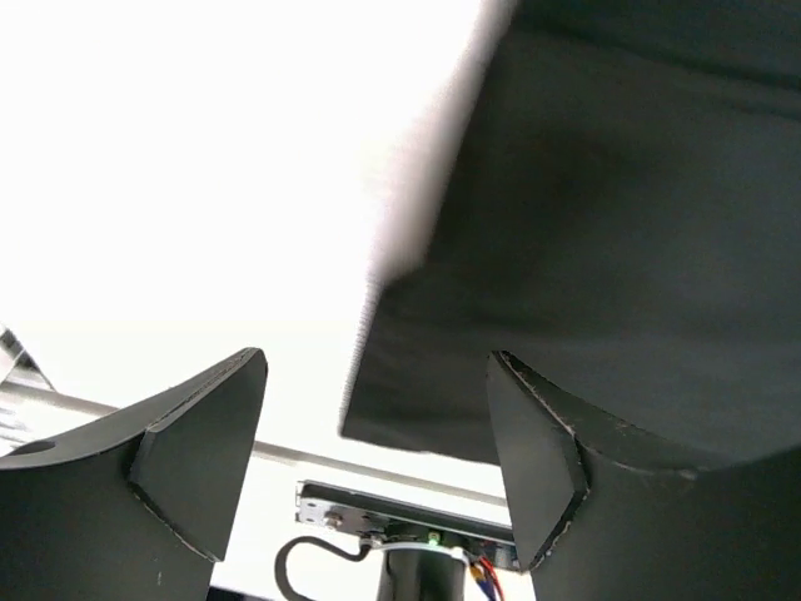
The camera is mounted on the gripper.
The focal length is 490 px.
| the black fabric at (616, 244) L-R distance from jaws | 2.8 inches to the right |
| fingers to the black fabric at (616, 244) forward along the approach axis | 1.0 inches |
